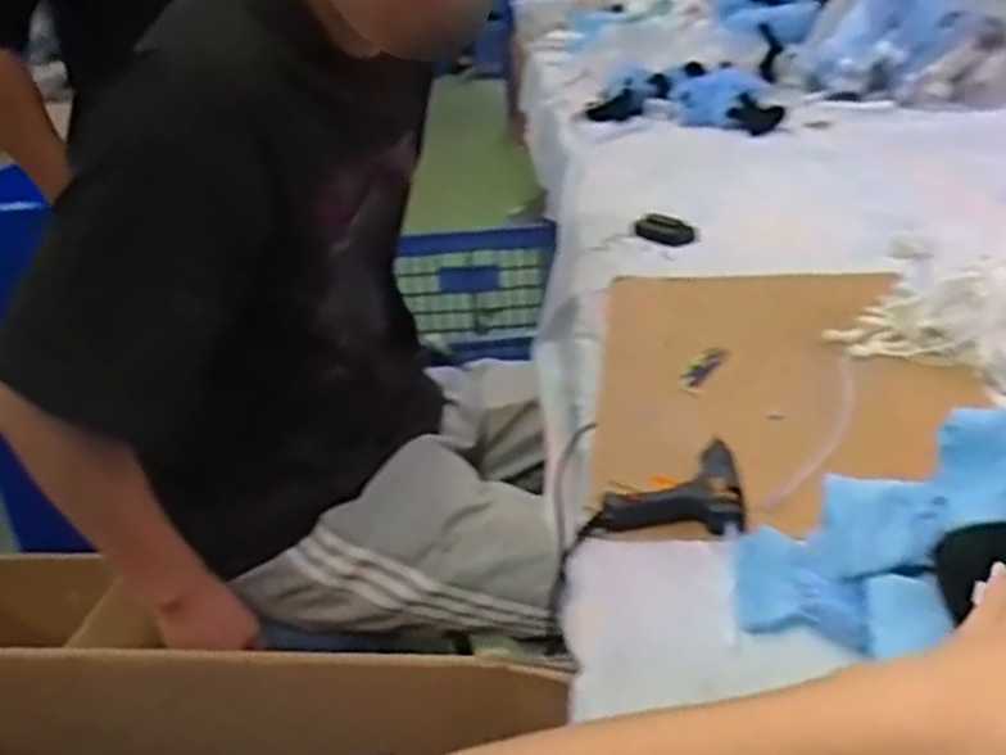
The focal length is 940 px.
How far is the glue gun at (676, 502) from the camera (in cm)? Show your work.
Edge pixels: (580, 531), (744, 530)
Physical span ≈ 13.0 cm
Apparent span = √((744 − 580)² + (531 − 530)²) = 164 px
Distance = focal length × physical span ÷ apparent span = 940 × 13.0 ÷ 164 = 74.5 cm
